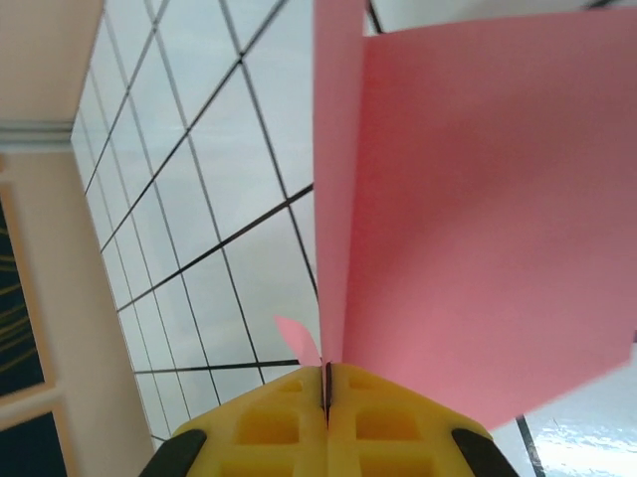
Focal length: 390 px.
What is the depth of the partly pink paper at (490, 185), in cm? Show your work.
Actual size ~ 15.8 cm
Endpoints: (490, 21), (490, 425)
Size in pixels = 425 - 21 = 404 px
Distance from the camera = focal length * actual size / size in pixels = 390 * 15.8 / 404 = 15.3 cm
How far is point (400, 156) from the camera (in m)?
0.16
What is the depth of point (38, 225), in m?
0.63
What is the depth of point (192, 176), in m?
0.34
